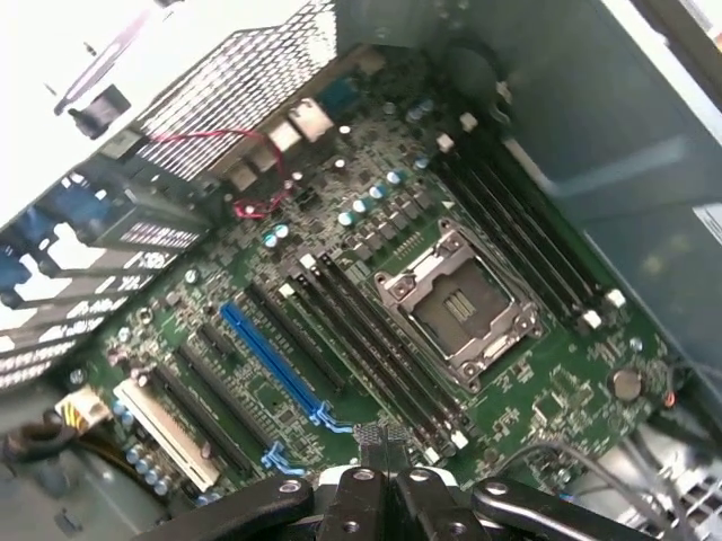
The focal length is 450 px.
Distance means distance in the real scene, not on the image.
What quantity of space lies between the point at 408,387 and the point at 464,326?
2.14 inches

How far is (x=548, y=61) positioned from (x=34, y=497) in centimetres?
33.9

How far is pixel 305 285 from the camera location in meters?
0.288

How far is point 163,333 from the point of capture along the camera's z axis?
0.960 feet

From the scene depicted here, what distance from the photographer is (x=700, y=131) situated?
16.1cm

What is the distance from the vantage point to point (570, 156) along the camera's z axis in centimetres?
24.9

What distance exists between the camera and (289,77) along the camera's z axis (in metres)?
0.235

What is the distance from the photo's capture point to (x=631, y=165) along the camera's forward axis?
0.689 feet

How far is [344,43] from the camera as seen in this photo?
24.7cm

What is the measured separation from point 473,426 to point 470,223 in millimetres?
131

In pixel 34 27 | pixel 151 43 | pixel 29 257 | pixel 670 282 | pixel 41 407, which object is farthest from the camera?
pixel 34 27

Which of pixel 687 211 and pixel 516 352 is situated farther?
pixel 516 352

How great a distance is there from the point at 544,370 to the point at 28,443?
1.007 ft

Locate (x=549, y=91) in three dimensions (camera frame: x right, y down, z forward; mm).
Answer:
(96, -93, 223)

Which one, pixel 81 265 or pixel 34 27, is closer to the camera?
pixel 81 265

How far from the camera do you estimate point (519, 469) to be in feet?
0.976

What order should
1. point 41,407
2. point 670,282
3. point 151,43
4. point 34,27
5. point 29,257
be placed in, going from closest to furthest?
point 151,43, point 29,257, point 670,282, point 41,407, point 34,27

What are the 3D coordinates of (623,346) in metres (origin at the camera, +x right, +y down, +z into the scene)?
(0.179, 0.048, 0.300)

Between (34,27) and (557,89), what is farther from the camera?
(34,27)

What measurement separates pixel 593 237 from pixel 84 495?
0.347 metres

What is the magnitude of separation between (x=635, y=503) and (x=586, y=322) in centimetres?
10.4

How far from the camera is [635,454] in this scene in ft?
1.040

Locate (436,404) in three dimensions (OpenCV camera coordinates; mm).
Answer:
(51, 86, 296)
